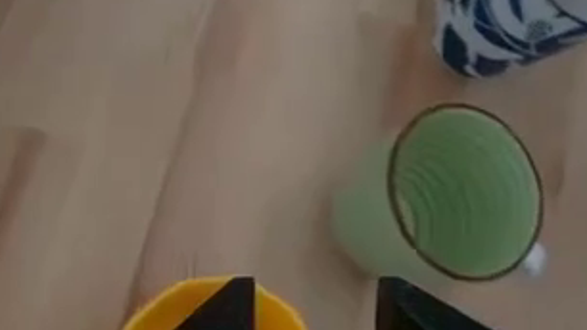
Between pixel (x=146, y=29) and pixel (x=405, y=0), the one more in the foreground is pixel (x=146, y=29).
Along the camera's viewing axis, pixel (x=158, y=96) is 0.367 m out.
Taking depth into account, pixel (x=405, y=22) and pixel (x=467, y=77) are 0.060 m apart.
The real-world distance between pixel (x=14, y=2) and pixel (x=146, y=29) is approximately 0.075 m.
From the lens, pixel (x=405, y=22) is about 0.448 m away.
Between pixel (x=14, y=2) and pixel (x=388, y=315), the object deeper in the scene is pixel (x=14, y=2).
